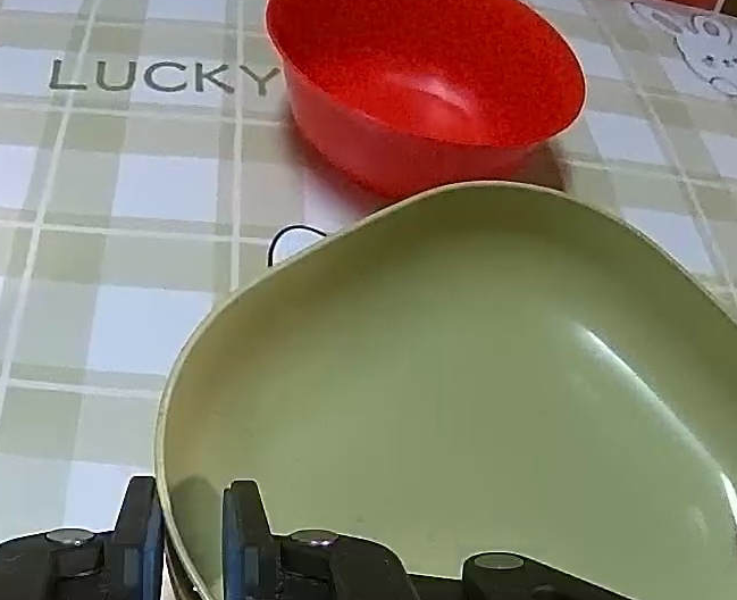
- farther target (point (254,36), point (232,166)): point (254,36)
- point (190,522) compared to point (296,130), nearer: point (190,522)
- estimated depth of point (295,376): 17.5 centimetres
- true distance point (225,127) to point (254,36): 6.6 centimetres
